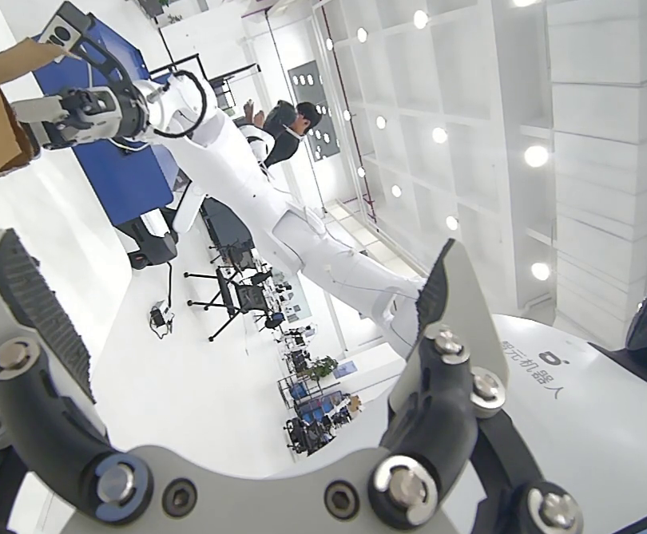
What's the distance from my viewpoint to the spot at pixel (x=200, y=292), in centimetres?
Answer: 440.5 centimetres
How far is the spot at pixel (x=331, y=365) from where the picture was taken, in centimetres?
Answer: 620.6 centimetres
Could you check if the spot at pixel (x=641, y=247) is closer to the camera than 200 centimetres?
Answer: no
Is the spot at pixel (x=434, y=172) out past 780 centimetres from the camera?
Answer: no
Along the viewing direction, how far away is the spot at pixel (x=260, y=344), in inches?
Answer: 224.4 inches
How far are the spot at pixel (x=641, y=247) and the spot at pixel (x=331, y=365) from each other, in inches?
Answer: 159.2 inches
